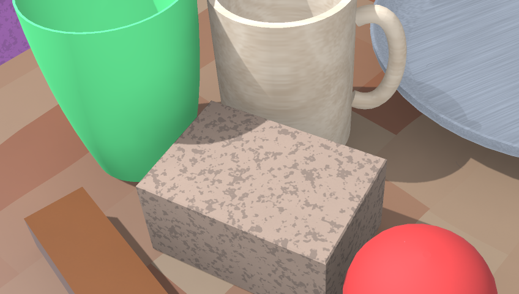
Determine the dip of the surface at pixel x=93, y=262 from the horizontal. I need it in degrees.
0
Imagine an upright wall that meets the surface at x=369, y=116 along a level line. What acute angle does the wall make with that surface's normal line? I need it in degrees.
0
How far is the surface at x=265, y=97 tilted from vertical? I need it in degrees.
0
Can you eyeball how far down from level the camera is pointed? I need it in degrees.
45
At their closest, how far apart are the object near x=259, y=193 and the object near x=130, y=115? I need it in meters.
0.010
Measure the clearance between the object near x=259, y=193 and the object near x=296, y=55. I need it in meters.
0.007
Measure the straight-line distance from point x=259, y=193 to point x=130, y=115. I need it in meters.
0.082
